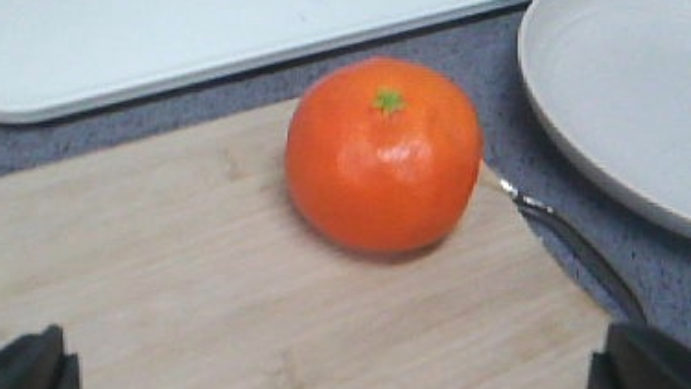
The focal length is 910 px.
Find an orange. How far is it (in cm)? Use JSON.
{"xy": [384, 133], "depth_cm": 30.5}
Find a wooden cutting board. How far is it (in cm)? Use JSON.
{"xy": [282, 386], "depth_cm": 29.1}
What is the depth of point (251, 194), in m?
0.347
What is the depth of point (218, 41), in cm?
42.8
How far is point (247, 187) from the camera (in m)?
0.349
